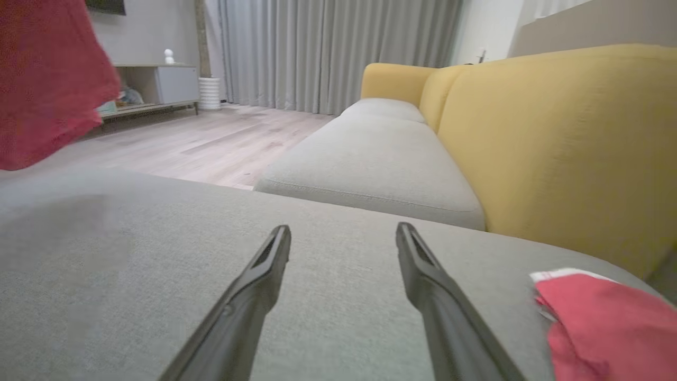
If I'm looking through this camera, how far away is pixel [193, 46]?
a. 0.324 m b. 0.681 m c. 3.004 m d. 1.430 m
c.

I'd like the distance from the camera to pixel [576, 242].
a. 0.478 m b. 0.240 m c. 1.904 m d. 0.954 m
a.

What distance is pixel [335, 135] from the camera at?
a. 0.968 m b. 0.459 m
a.

